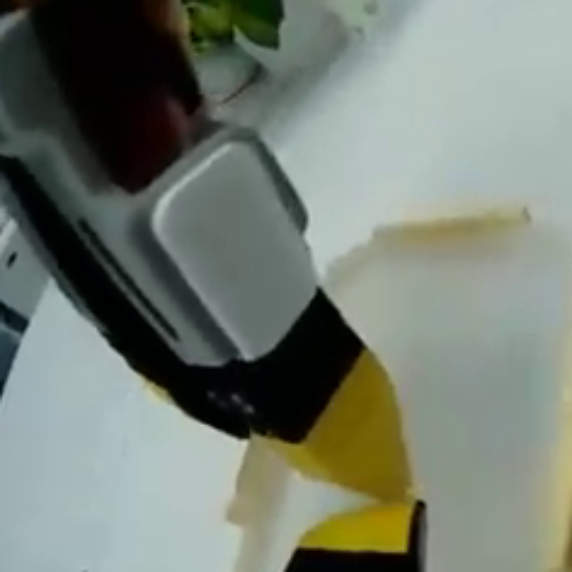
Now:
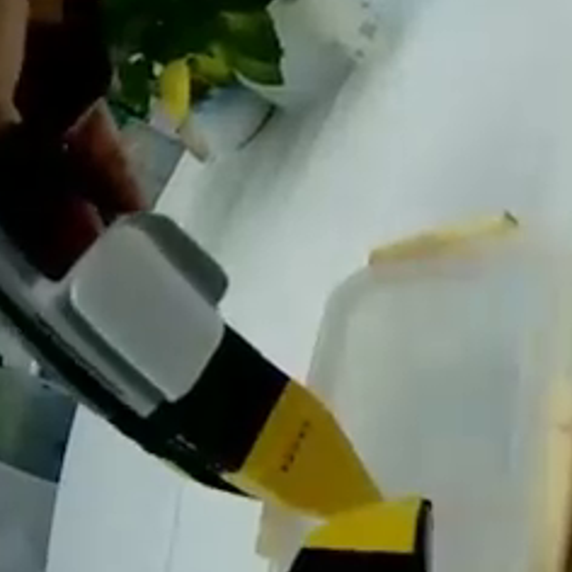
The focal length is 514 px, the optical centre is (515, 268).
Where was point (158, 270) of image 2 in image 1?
moved
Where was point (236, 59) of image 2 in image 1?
[237, 15]
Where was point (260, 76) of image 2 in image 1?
[257, 36]
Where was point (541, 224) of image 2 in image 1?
[538, 222]
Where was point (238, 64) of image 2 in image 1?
[238, 20]
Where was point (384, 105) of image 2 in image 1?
[380, 84]
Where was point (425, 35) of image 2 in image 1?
[429, 21]
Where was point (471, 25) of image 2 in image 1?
[478, 19]
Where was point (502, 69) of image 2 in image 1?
[508, 66]
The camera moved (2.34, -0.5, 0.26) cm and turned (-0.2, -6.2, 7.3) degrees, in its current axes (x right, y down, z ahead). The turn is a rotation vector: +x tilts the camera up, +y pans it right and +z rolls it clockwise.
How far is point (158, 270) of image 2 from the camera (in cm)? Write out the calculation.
Same point in image 1: it moved, so can't triangulate
Depth: about 7.8 cm
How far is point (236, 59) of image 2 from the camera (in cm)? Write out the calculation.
Same point in image 1: (237, 15)
Lens distortion: too large to triangulate
Depth: about 40.5 cm
